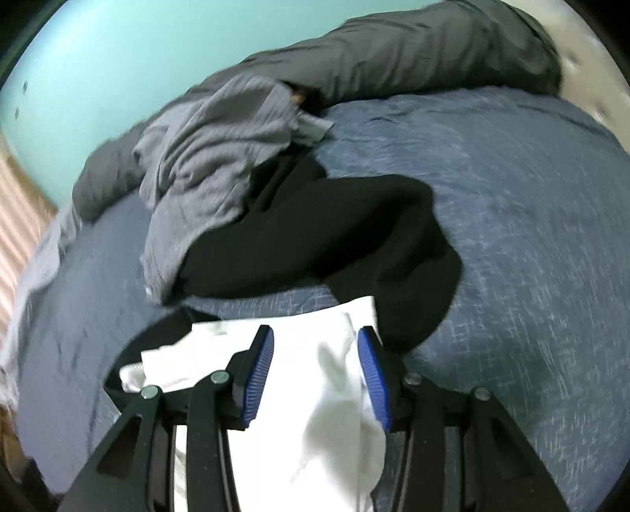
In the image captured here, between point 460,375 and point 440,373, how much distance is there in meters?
0.014

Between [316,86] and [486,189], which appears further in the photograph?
[316,86]

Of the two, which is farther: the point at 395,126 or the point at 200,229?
the point at 395,126

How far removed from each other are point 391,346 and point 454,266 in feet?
0.248

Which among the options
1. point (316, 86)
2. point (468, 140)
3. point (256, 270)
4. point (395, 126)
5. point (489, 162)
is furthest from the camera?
point (316, 86)

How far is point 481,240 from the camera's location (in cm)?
16.6

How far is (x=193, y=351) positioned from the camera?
0.531 feet

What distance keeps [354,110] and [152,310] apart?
465mm

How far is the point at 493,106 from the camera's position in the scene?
10.42 inches

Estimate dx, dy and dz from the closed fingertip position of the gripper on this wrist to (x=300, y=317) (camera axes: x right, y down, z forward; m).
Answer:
(-0.012, -0.005, 0.033)

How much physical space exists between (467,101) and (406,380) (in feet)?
1.570

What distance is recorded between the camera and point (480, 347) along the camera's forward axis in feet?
0.411

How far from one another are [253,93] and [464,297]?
0.344 meters

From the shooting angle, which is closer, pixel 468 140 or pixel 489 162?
pixel 489 162

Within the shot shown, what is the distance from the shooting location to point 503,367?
0.111m

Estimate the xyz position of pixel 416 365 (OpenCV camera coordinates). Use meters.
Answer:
(0.063, 0.059, 0.136)

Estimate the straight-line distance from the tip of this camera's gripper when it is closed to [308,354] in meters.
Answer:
0.022

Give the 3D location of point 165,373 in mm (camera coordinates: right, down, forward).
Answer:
(-122, 83, 156)

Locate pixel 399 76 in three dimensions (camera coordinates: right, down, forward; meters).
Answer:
(0.167, -0.393, 0.350)

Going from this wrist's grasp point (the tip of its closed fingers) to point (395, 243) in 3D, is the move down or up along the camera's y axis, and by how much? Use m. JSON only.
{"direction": "up", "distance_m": 0.053}

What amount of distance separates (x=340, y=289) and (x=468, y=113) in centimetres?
37.6

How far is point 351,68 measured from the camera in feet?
1.160

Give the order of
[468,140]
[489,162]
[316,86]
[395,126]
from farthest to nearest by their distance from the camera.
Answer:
[316,86], [395,126], [468,140], [489,162]

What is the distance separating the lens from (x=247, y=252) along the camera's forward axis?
0.179 meters

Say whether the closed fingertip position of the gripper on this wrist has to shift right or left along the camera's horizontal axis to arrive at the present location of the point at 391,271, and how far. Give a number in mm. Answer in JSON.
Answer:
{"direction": "right", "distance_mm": 43}

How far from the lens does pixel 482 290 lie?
145 mm

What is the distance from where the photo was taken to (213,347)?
6.36 inches
